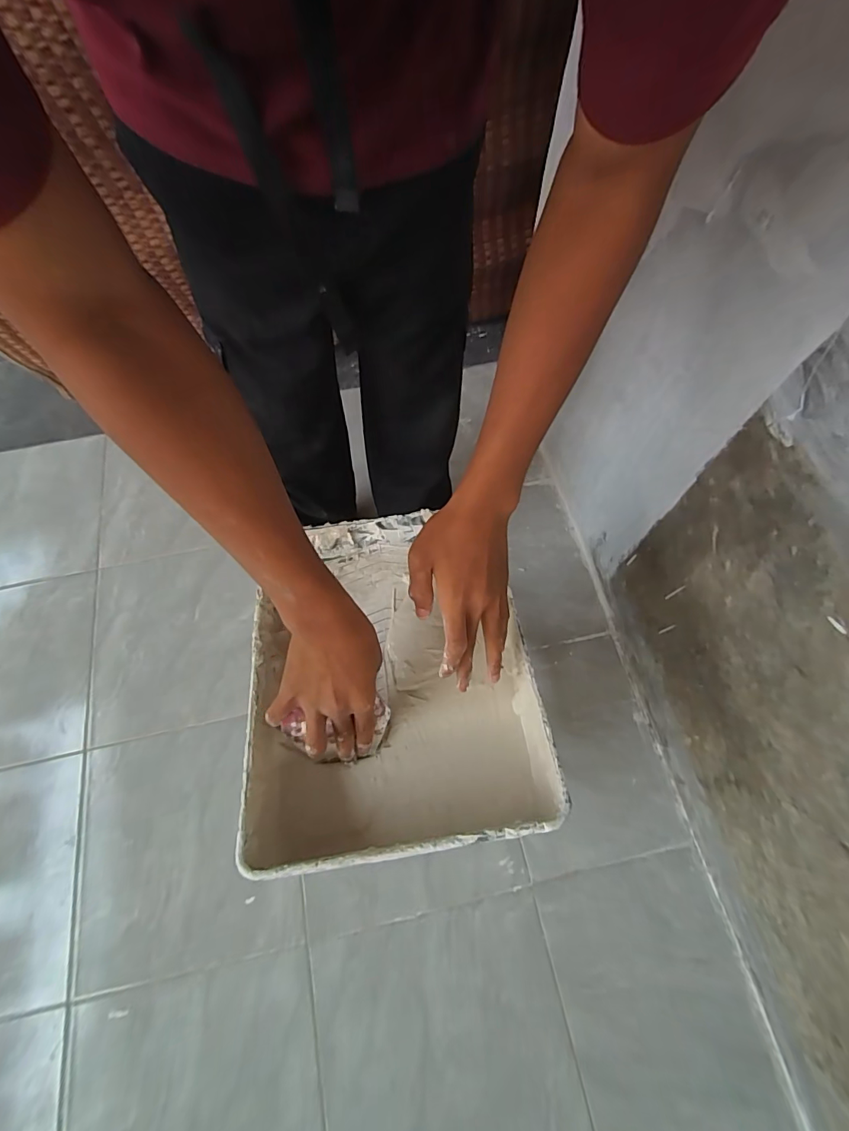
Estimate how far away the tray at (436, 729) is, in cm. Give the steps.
Endpoints: (402, 517), (402, 858)
Physical size: about 35.3 cm
Size in the image = 858 - 517 = 341 px
Focal length: about 450 px
Distance = focal length * physical size / size in the image = 450 * 35.3 / 341 = 46.6 cm
